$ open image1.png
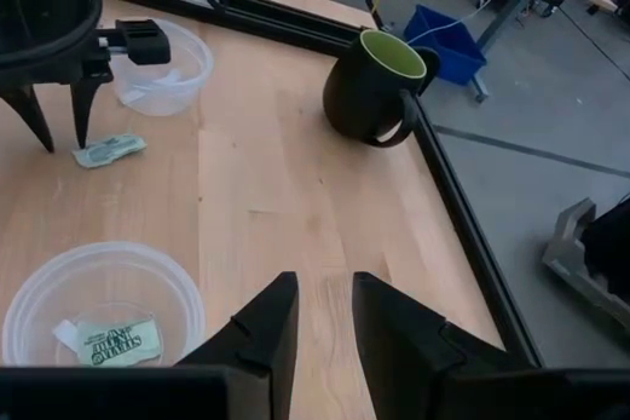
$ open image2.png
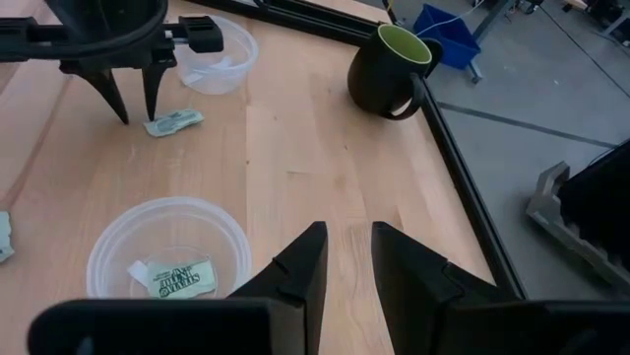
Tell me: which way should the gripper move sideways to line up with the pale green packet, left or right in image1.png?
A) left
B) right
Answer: A)
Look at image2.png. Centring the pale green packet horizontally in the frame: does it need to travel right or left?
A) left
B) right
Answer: B)
